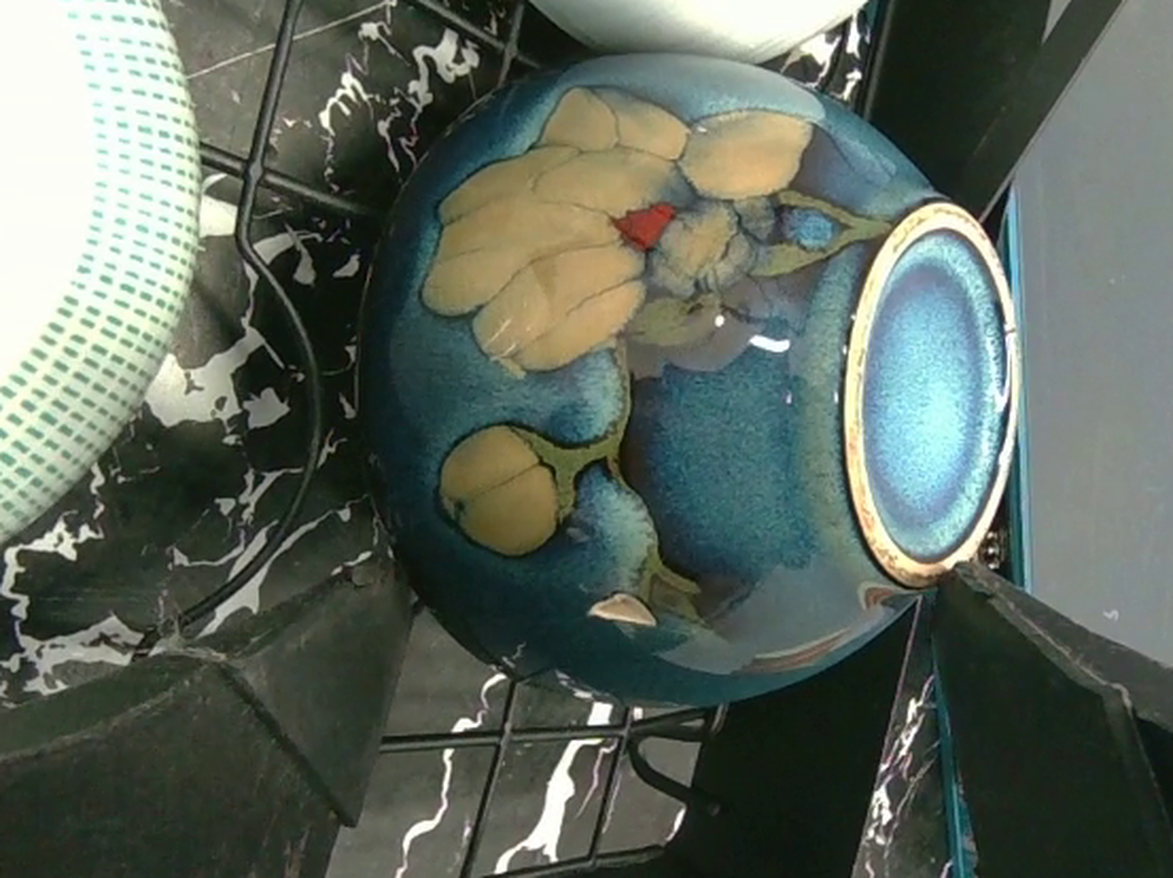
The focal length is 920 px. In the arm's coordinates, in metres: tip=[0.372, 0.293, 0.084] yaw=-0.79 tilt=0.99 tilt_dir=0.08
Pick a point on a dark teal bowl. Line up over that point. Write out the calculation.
Dark teal bowl: pixel (690, 359)
Spot straight below the gripper: (665, 578)
Error right in the image ≈ -0.016 m (measured in the arm's xy plane; from this camera angle, the point appears right of the landing spot)
Error up in the image ≈ 0.037 m
Image right, in the arm's axes = (cos(yaw), sin(yaw)) = (cos(-0.79), sin(-0.79)) = (0.704, -0.710)
Image up, in the arm's axes = (-sin(yaw), cos(yaw)) = (0.710, 0.704)
Move = error right × image right + error up × image up = -0.016 × (0.704, -0.710) + 0.037 × (0.710, 0.704) = (0.015, 0.037) m
Goal = tip + move = (0.372, 0.293) + (0.015, 0.037) = (0.387, 0.330) m
Length of the move = √(0.015² + 0.037²) = 0.040 m
Lined up before moving (within 0.02 m)? 0.040 ≥ 0.02, so no
